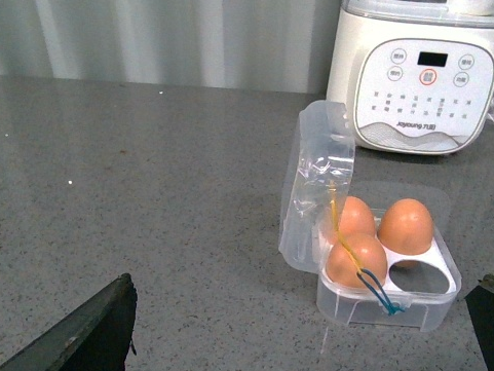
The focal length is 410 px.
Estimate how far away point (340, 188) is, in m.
0.23
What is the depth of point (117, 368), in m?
0.09
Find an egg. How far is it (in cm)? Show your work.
Pixel: (406, 227)
Endpoints: (379, 226), (432, 226)
Apparent size = 432 - 379 = 53 px
Actual size ≈ 4.0 cm
Depth = focal length * actual size / apparent size = 410 * 4.0 / 53 = 30.9 cm
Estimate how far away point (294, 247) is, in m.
0.27
